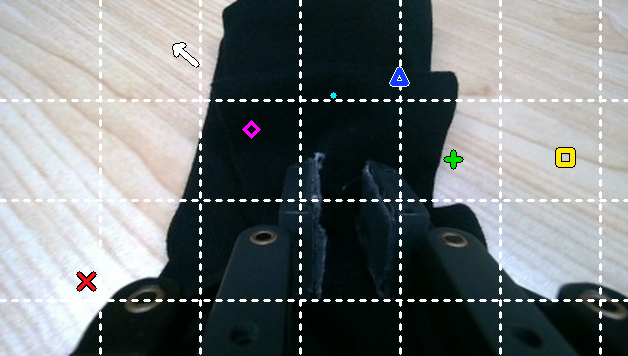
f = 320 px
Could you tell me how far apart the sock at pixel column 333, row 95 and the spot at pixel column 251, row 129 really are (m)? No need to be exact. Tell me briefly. 0.03 m
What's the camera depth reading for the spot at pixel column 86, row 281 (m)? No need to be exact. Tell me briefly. Looks like 0.10 m.
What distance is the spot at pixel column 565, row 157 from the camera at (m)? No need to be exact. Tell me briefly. About 0.12 m from the camera.
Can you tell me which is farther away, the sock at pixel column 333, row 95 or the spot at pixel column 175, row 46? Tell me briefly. It would be the spot at pixel column 175, row 46.
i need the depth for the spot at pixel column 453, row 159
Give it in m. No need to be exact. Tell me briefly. It's roughly 0.12 m from the lens.
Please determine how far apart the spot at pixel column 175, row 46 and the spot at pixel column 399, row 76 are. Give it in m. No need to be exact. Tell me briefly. Approximately 0.10 m.
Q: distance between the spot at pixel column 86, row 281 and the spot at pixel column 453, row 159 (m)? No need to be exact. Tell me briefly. Straight line: 0.14 m.
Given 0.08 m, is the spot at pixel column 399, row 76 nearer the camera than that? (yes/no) no
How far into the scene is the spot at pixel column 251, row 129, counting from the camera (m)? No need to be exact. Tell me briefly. It's about 0.10 m away.
